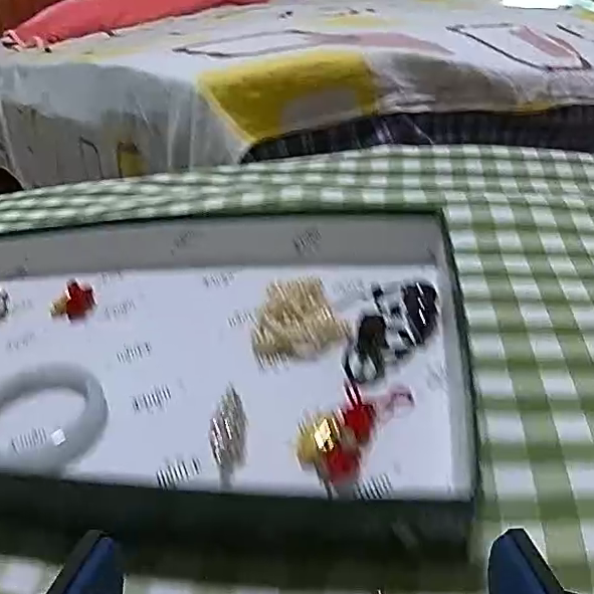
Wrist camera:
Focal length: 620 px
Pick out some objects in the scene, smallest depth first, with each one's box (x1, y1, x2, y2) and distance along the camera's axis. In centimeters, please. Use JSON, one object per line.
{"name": "red and gold ornament", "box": [296, 383, 413, 489], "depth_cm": 22.8}
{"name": "silver hair clip", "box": [209, 385, 247, 485], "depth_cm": 24.7}
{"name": "red and gold ornament", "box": [51, 280, 95, 322], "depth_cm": 33.5}

